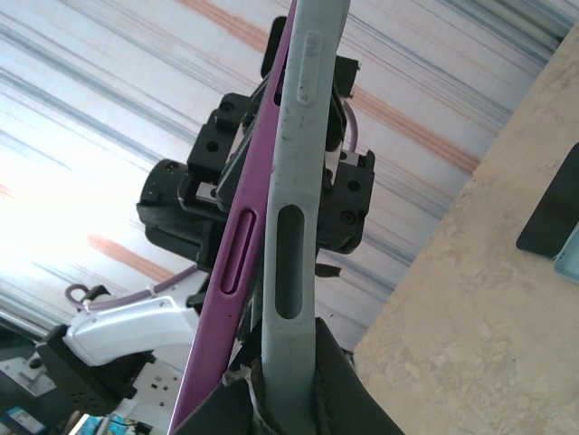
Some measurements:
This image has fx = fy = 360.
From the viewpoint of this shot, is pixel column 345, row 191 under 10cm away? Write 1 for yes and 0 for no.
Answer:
0
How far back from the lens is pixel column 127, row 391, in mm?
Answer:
430
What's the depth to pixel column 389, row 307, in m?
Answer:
0.674
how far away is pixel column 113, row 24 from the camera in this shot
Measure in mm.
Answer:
671
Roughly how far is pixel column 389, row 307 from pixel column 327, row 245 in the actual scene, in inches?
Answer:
21.1
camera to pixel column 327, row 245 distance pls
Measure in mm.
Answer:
192
